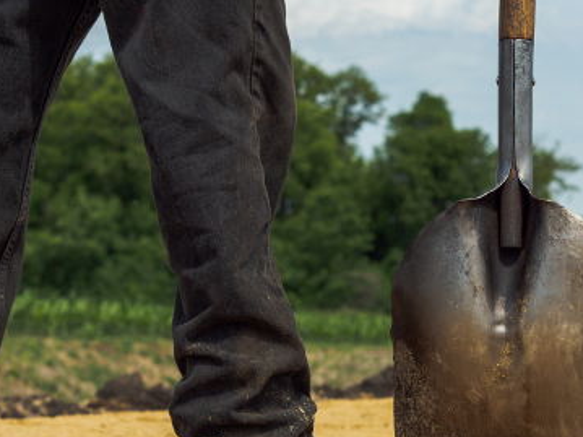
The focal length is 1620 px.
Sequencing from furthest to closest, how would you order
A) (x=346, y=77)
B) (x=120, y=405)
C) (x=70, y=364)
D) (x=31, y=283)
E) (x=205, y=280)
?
(x=346, y=77) > (x=31, y=283) > (x=70, y=364) > (x=120, y=405) > (x=205, y=280)

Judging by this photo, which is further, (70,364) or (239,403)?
(70,364)

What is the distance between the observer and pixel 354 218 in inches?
1813

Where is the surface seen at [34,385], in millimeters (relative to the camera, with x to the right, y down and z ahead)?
(-2025, 1324, 12926)

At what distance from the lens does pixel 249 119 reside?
11.9 feet

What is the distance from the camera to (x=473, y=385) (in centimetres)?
367

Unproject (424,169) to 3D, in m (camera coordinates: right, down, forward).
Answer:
(4.13, -1.51, 50.07)

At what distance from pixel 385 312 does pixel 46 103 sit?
34715 millimetres

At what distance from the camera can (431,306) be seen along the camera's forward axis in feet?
12.3

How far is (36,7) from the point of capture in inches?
151

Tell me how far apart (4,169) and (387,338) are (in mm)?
21509

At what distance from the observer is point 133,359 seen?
16095 millimetres

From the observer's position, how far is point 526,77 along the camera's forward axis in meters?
4.06

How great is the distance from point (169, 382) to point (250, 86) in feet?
33.6

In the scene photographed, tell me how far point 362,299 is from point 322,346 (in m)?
23.3

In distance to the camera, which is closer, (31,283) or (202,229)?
(202,229)

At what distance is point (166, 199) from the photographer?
3.58 m

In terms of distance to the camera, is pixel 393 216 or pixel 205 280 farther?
pixel 393 216

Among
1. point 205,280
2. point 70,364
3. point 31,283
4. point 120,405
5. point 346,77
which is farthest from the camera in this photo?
point 346,77

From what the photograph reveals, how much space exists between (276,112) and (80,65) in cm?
5873

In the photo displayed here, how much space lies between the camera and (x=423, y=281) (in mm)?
3792

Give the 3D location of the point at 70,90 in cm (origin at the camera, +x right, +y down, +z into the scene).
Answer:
(-802, -467, 5968)

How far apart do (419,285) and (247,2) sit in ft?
2.52
